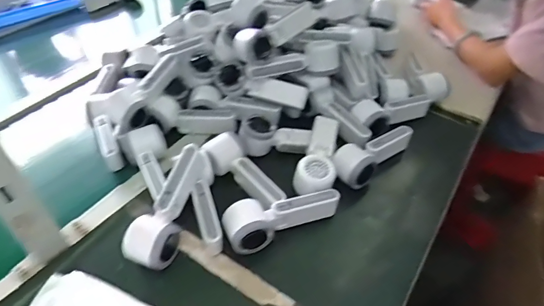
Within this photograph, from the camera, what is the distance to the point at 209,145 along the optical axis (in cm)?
61.1

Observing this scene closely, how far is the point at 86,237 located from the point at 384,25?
0.735m

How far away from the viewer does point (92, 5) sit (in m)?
1.114

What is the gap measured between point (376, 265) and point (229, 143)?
0.287m

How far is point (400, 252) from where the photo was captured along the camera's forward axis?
1.824 ft

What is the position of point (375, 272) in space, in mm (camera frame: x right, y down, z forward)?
(150, 172, 554)

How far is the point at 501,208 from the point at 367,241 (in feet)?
2.954

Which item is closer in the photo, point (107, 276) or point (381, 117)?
point (107, 276)

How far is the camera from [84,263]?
0.504 m

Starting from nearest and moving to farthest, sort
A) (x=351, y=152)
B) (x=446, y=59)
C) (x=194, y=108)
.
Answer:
(x=351, y=152) < (x=194, y=108) < (x=446, y=59)

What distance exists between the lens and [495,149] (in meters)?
1.056

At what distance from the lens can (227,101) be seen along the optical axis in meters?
0.707

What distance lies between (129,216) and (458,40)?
0.795 metres

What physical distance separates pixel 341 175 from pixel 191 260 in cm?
25.9

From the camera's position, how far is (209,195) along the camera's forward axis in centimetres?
54.9

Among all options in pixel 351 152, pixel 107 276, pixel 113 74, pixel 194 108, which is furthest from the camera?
pixel 113 74

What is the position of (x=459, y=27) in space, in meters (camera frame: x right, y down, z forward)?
(0.453, -0.303, 0.926)

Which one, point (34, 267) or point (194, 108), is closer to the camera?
point (34, 267)

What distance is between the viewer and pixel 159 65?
0.684m

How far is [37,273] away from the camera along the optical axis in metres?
0.495

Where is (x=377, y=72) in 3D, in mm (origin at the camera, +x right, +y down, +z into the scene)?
(212, -161, 770)

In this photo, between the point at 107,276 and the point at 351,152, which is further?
the point at 351,152

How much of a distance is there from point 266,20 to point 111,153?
366mm
